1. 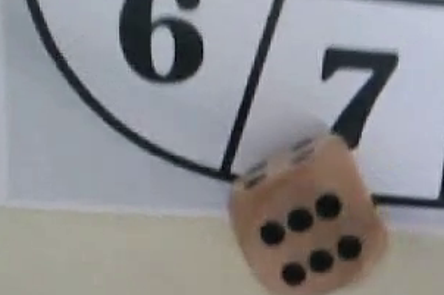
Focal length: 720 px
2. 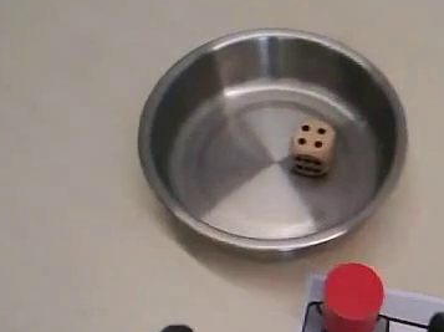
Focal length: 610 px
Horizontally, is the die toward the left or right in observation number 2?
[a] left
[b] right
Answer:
b
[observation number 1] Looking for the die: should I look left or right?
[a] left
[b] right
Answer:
b
